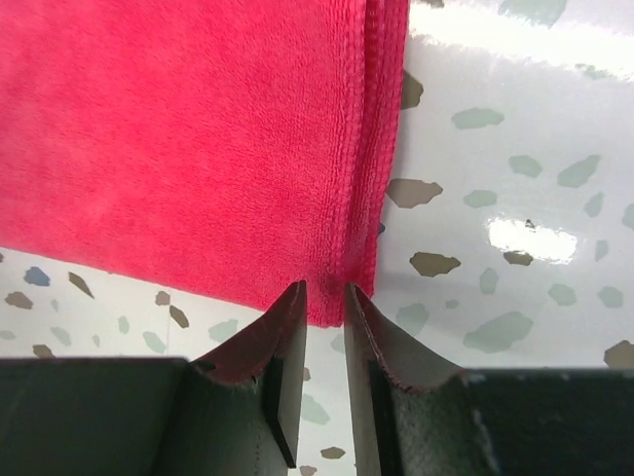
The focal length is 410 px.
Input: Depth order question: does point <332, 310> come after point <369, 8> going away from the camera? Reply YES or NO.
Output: YES
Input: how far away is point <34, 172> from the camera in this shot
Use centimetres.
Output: 19.1
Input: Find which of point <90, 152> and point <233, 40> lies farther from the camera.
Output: point <90, 152>
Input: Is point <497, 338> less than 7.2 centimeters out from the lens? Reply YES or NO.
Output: NO
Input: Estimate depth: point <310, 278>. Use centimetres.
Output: 16.7
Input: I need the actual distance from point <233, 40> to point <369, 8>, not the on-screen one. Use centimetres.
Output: 4.9
